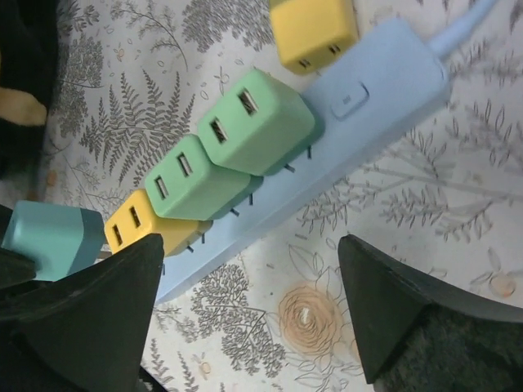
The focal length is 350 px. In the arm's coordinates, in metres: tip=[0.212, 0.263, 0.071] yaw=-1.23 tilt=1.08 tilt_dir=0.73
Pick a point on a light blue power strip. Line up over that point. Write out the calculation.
Light blue power strip: at (382, 89)
Spot straight below the gripper: (318, 238)
Error right in the image: about 0.047 m
Error up in the image: about 0.068 m
Image right, in the arm's axes = (cos(yaw), sin(yaw)) = (cos(-1.23), sin(-1.23)) = (0.334, -0.942)
Image up, in the arm's axes = (-sin(yaw), cos(yaw)) = (0.942, 0.334)
Move = error right * image right + error up * image up = 0.047 * (0.334, -0.942) + 0.068 * (0.942, 0.334) = (0.080, -0.022) m
Goal = tip + move = (0.212, 0.263) + (0.080, -0.022) = (0.292, 0.241) m
Length of the move = sqrt(0.080^2 + (-0.022)^2) = 0.083 m
Already lined up (within 0.02 m)? 0.083 >= 0.02, so no
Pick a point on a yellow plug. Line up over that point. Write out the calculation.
Yellow plug: at (135, 222)
Spot straight below the gripper: (318, 238)
Error right in the image: about -0.068 m
Error up in the image: about 0.009 m
Image right, in the arm's axes = (cos(yaw), sin(yaw)) = (cos(-1.23), sin(-1.23)) = (0.334, -0.942)
Image up, in the arm's axes = (-sin(yaw), cos(yaw)) = (0.942, 0.334)
Move = error right * image right + error up * image up = -0.068 * (0.334, -0.942) + 0.009 * (0.942, 0.334) = (-0.014, 0.067) m
Goal = tip + move = (0.212, 0.263) + (-0.014, 0.067) = (0.198, 0.330) m
Length of the move = sqrt((-0.014)^2 + 0.067^2) = 0.068 m
Already lined up (within 0.02 m)? 0.068 >= 0.02, so no
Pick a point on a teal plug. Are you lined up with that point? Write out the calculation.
Teal plug: at (260, 126)
Spot straight below the gripper: (318, 238)
Error right in the image: about 0.010 m, after correcting for the viewing angle (in raw pixels, the point is left of the landing spot)
Error up in the image: about 0.046 m
Image right, in the arm's axes = (cos(yaw), sin(yaw)) = (cos(-1.23), sin(-1.23)) = (0.334, -0.942)
Image up, in the arm's axes = (-sin(yaw), cos(yaw)) = (0.942, 0.334)
Move = error right * image right + error up * image up = 0.010 * (0.334, -0.942) + 0.046 * (0.942, 0.334) = (0.047, 0.006) m
Goal = tip + move = (0.212, 0.263) + (0.047, 0.006) = (0.259, 0.269) m
Length of the move = sqrt(0.047^2 + 0.006^2) = 0.047 m
Lined up (within 0.02 m)? 0.047 >= 0.02, so no
